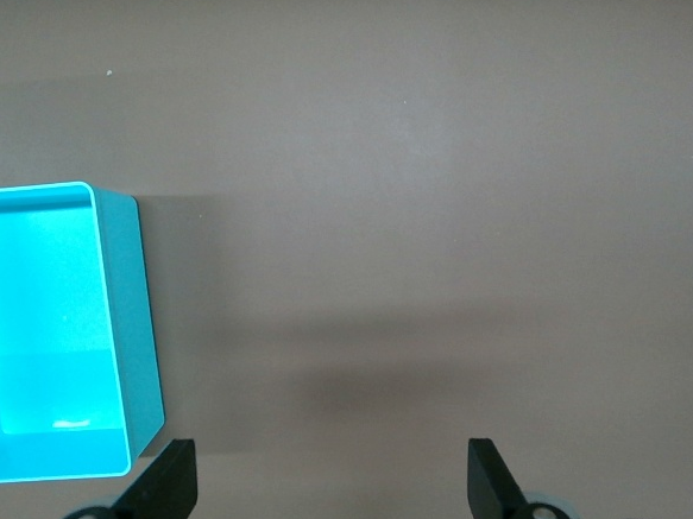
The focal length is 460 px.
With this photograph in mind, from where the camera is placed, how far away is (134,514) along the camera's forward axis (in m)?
0.114

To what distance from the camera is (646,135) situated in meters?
0.528

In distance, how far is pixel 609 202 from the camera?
539 mm

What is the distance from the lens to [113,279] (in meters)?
0.498

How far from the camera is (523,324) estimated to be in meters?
0.562

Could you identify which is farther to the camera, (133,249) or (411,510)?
(411,510)

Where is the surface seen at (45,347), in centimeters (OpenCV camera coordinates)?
(-39.0, 11.4, 60.3)

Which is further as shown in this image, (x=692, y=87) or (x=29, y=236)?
(x=29, y=236)

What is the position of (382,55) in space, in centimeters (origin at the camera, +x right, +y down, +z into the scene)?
(4.2, -23.8, 54.0)

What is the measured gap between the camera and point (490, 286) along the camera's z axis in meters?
0.560

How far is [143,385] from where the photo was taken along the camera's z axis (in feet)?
1.802

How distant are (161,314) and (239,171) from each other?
0.681 feet

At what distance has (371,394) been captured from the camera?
1.917 feet

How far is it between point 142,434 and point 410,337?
0.337m

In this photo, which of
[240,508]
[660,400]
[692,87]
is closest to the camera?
[692,87]

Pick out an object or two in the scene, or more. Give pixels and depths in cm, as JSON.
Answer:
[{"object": "open teal bin", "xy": [143, 328], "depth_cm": 56.3}]

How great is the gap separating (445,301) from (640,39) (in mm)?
374

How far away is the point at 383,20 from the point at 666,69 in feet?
1.085
